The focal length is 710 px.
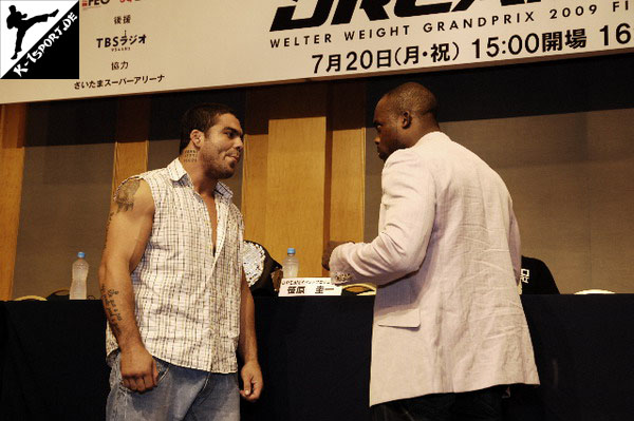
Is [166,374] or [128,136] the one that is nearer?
[166,374]

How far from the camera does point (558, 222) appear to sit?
394 cm

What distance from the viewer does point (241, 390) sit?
229 cm

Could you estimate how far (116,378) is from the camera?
2045 millimetres

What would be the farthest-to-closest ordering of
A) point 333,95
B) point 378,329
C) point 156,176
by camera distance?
1. point 333,95
2. point 156,176
3. point 378,329

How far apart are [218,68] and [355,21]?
0.84 metres

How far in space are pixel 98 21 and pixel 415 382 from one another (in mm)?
3463

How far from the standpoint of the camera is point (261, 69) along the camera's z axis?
400 centimetres

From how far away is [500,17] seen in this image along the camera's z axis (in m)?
3.57

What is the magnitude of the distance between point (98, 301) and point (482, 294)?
4.72 feet

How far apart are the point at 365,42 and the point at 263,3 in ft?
2.17

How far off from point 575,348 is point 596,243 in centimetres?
190

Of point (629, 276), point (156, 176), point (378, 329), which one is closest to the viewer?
point (378, 329)

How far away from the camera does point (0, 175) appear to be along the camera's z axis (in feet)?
16.6

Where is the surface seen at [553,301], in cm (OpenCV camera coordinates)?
(72, 28, 218)

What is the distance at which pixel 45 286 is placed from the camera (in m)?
4.84

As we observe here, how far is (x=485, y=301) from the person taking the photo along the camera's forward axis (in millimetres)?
1852

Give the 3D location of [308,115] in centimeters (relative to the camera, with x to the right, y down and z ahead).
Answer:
(-6, -58, 437)

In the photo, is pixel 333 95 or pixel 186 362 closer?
pixel 186 362

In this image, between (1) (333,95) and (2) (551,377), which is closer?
(2) (551,377)

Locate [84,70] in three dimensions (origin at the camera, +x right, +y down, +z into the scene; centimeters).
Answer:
(-144, -87, 440)

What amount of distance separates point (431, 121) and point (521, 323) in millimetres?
648

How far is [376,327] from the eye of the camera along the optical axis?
6.24 feet
